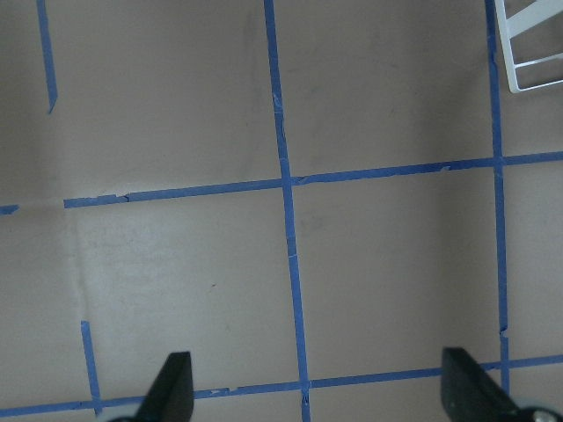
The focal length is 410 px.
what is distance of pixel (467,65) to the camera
approx. 449 mm
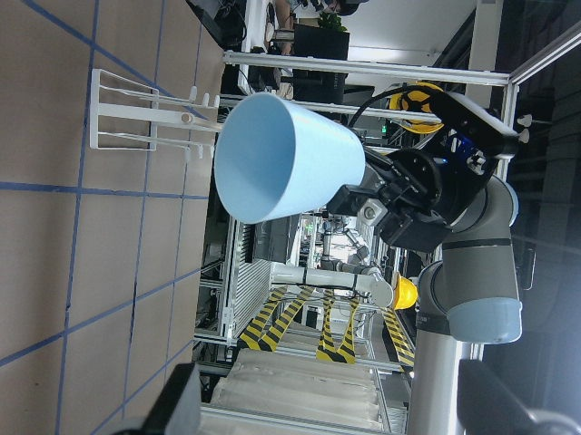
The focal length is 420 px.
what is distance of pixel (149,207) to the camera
approx. 967 mm
